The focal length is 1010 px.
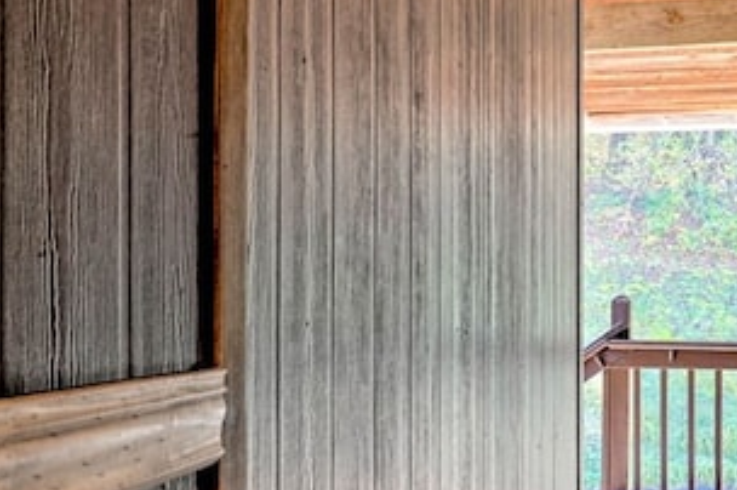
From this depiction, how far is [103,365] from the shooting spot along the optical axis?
2.96 feet

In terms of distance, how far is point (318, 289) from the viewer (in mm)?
1417

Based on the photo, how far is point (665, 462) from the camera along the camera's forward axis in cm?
484

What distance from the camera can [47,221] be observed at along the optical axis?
851 millimetres

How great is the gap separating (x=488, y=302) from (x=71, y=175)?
1.55 m

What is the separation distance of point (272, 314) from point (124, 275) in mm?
365

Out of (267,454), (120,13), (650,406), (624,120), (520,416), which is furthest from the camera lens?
(650,406)

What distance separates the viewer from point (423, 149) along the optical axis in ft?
6.14

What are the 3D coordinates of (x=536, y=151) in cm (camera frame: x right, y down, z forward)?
(50, -27, 296)

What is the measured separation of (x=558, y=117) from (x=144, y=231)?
101 inches

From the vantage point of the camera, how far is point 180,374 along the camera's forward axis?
1.00 metres

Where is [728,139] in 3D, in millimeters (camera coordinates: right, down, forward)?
(4431, -1307, 12154)

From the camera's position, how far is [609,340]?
4.85 meters

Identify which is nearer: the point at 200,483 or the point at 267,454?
the point at 200,483

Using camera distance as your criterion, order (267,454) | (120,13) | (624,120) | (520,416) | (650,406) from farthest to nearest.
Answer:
(650,406)
(624,120)
(520,416)
(267,454)
(120,13)

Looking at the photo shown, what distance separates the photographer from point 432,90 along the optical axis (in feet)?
6.39

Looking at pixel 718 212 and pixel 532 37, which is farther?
pixel 718 212

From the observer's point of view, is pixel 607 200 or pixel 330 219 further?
pixel 607 200

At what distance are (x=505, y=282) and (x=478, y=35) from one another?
61 cm

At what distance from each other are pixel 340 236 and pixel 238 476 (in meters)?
0.47

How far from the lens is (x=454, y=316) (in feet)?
6.71

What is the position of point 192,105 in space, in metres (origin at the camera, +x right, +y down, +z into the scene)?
(-0.17, -0.14, 1.03)

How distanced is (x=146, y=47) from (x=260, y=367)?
43 centimetres
